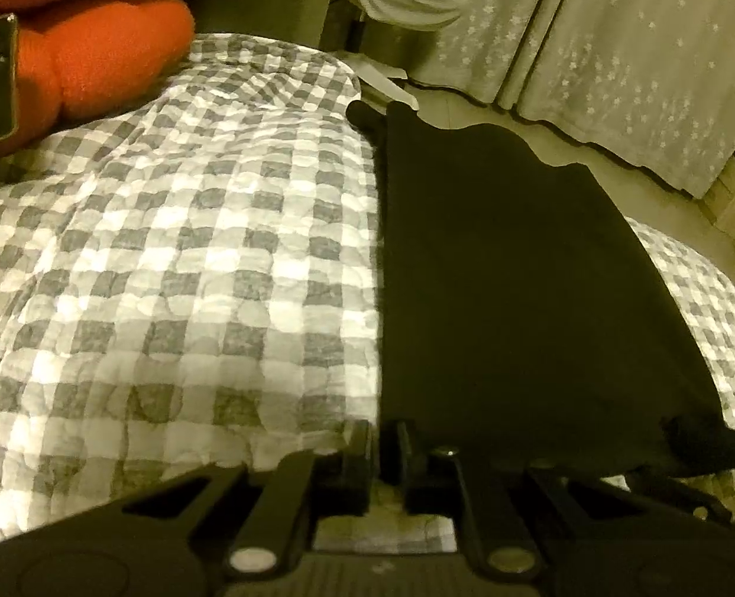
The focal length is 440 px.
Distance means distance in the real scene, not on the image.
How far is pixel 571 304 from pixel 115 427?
231 millimetres

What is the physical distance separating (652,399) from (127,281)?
273mm

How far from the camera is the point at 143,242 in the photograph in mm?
201

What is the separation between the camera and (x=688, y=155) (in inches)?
64.19

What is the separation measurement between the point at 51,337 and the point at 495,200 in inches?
10.64

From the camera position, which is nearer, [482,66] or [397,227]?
[397,227]

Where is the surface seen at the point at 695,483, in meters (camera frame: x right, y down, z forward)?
(0.185, 0.102, 0.182)

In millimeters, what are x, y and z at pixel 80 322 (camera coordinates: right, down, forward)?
(-126, 8, 164)

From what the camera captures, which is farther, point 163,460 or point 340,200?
point 340,200

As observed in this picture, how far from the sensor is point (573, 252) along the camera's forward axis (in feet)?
0.877

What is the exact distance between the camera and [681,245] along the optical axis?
1.299 feet

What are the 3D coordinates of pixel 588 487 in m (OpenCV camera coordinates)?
(0.046, 0.039, 0.078)

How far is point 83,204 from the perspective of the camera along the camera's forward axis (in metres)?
0.213

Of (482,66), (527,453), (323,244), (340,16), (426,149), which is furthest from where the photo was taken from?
(482,66)

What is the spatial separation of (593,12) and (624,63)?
0.847ft

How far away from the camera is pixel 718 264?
1435mm

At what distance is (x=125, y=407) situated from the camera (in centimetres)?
14.5

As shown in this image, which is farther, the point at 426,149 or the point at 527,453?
the point at 426,149

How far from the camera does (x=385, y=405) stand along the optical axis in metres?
0.171

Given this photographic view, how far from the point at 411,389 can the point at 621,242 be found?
229 millimetres

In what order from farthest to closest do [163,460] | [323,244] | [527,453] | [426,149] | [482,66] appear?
[482,66], [426,149], [323,244], [527,453], [163,460]

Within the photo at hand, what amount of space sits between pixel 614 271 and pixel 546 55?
162.7 centimetres

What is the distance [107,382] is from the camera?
14.9 cm
